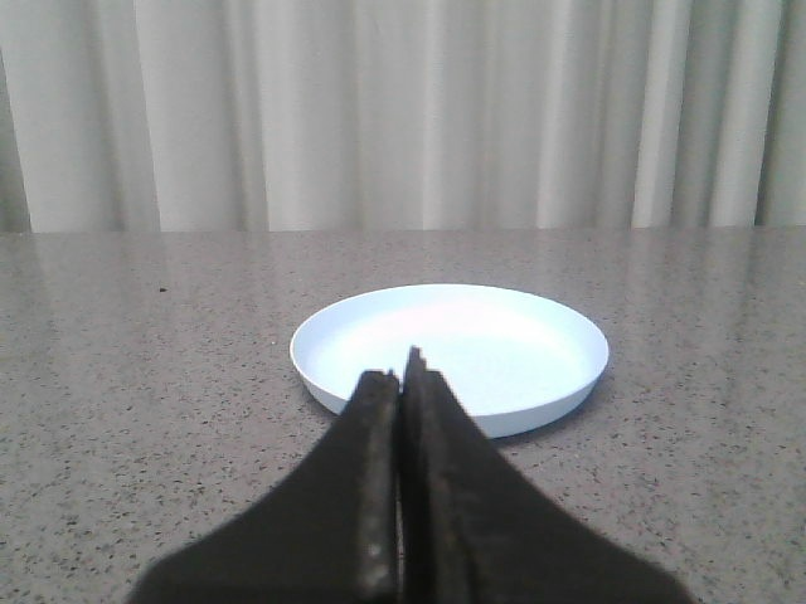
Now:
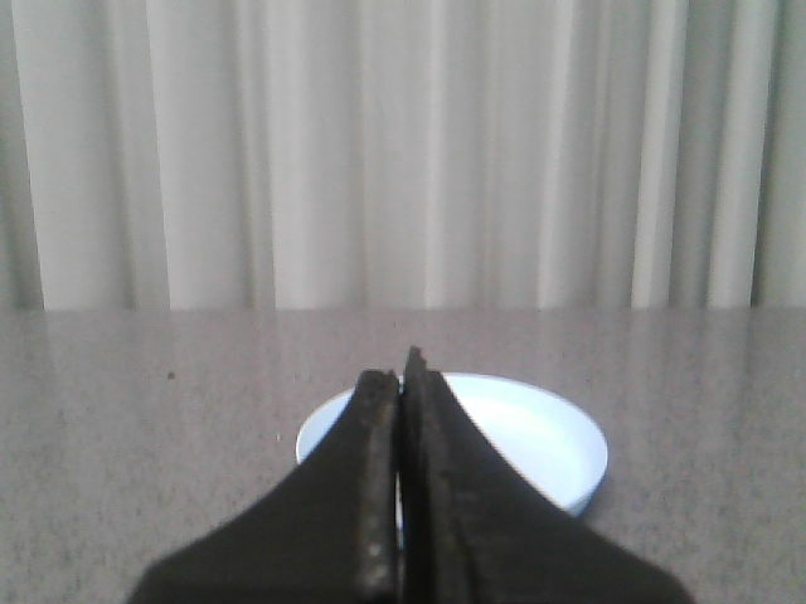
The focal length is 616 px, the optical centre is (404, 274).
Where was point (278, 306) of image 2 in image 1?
[272, 228]
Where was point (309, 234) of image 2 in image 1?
[301, 152]
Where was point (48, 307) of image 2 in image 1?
[35, 229]
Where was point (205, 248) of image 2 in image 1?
[195, 167]
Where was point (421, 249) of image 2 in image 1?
[418, 168]
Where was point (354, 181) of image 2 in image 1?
[348, 95]
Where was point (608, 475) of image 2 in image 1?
[608, 372]
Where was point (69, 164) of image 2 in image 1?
[49, 77]
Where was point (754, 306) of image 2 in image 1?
[758, 226]
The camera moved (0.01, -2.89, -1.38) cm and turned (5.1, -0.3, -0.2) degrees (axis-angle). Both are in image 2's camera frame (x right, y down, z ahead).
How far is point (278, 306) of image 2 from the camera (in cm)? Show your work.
Match in image 1: (272, 228)
Lens distortion: small
Corrected for the turn = (272, 228) rotated by (-5.1, 0.3, 0.2) degrees = (276, 282)
Shift in y = 282 - 306 = -24 px
Pixels from centre = 282 - 274 = 8 px
Depth = (focal length · move down - pixels from centre · move ahead) / shift = (616 · (-2.89) - 8 · (-1.38)) / (-24) = (-1780.24 - (-11.04)) / (-24) = -1769.2 / (-24) = 73.7 cm
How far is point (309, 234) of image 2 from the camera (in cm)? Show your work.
Match in image 1: (301, 152)
Lens distortion: small
Corrected for the turn = (301, 152) rotated by (-5.1, 0.3, 0.2) degrees = (306, 208)
Shift in y = 208 - 234 = -26 px
Pixels from centre = 208 - 274 = -66 px
Depth = (focal length · move down - pixels from centre · move ahead) / shift = (616 · (-2.89) - (-66) · (-1.38)) / (-26) = (-1780.24 - 91.08) / (-26) = -1871.32 / (-26) = 72.0 cm
